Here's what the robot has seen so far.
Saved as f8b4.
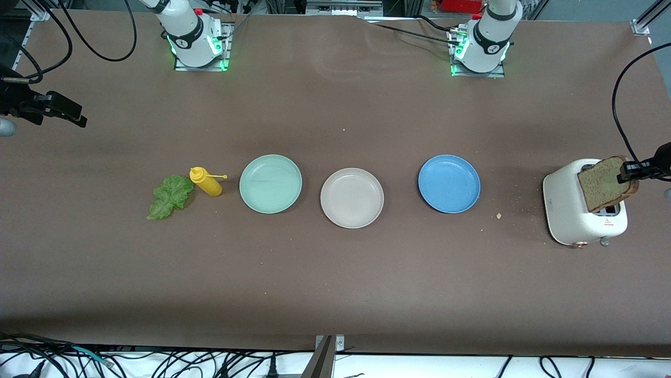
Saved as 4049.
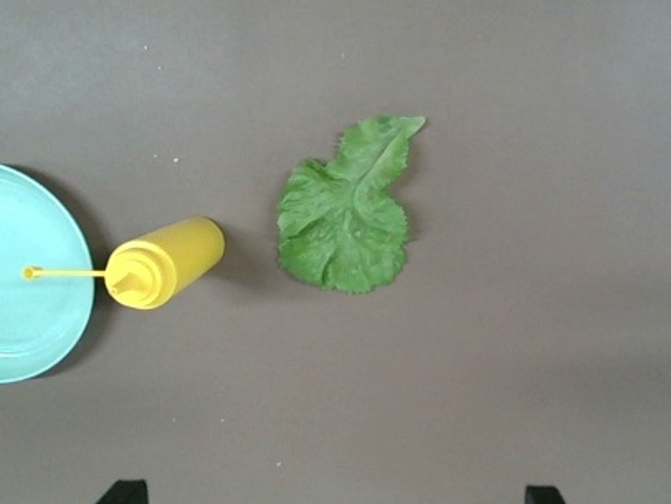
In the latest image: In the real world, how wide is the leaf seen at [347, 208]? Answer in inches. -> Around 3.9 inches, I'd say.
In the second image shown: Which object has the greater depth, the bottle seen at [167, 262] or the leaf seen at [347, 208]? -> The leaf, by depth.
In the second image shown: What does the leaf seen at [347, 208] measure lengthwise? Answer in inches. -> Best guess, 5.7 inches.
